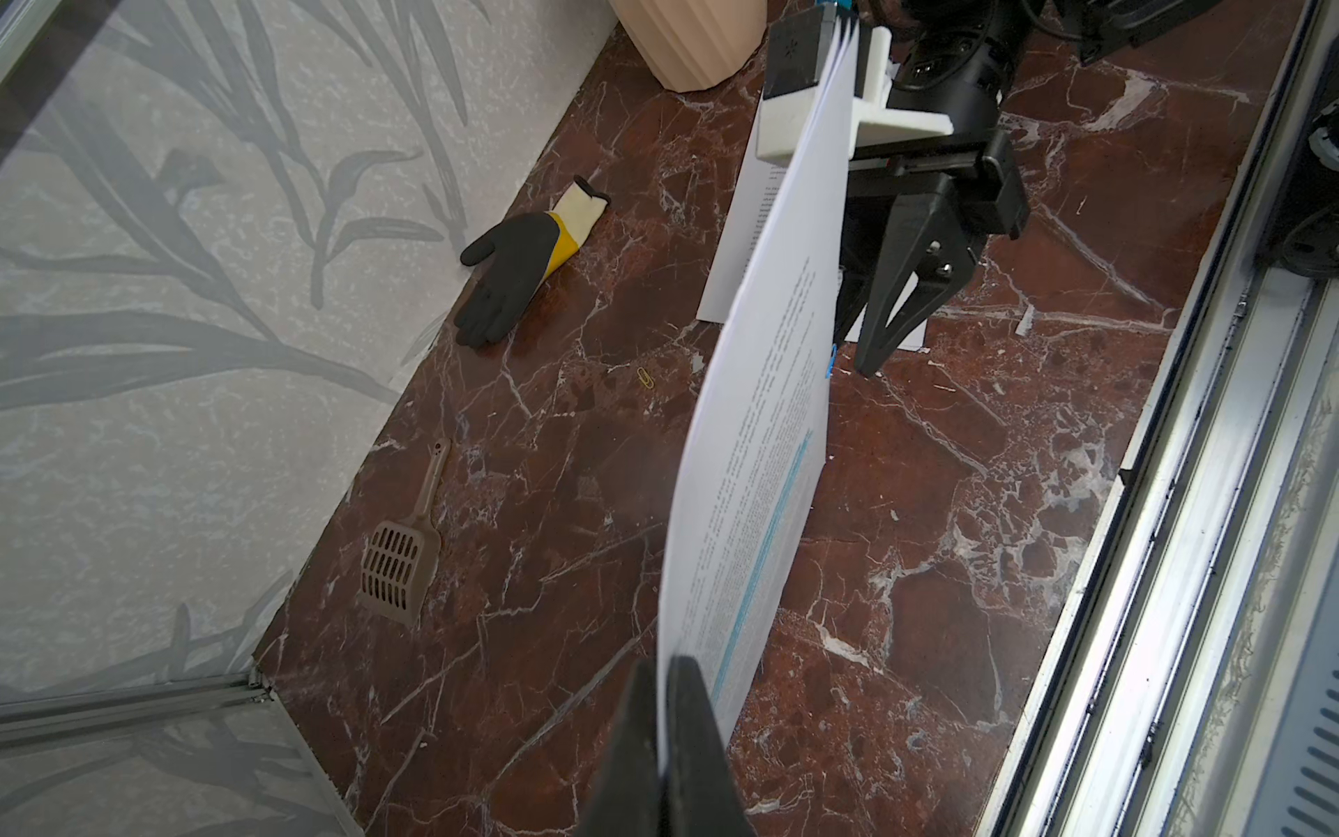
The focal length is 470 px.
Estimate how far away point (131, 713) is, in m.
0.498
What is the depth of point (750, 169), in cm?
52.7
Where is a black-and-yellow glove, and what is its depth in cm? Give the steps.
Position in the image: (537, 239)
Edges: (456, 326), (580, 178)
Span in pixels = √((580 − 456)² + (326 − 178)²) = 193 px
Physical span ≈ 23.9 cm
Depth = focal length × physical span / span in pixels = 470 × 23.9 / 193 = 58.2 cm
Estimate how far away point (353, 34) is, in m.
0.484
